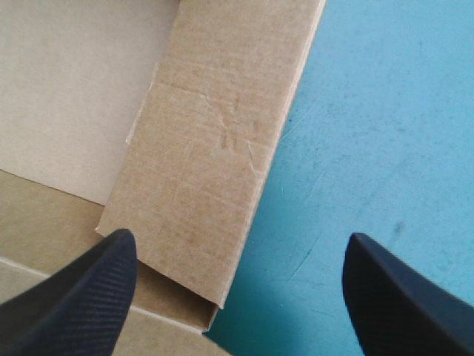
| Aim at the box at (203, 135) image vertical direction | Up. |
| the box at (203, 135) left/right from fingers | 1.9 cm to the left. |
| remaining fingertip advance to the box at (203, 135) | 8.4 cm. |
